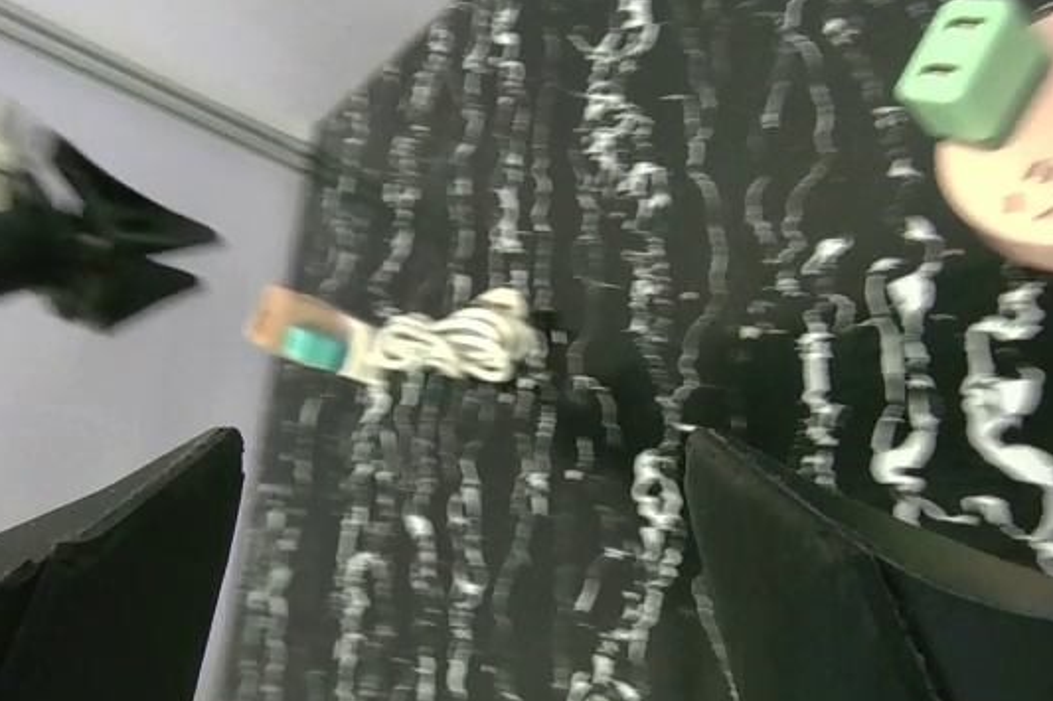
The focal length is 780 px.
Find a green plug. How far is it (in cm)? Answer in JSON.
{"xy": [974, 64], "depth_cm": 27.0}
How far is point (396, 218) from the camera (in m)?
0.738
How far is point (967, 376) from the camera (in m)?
0.310
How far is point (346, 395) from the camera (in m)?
0.718
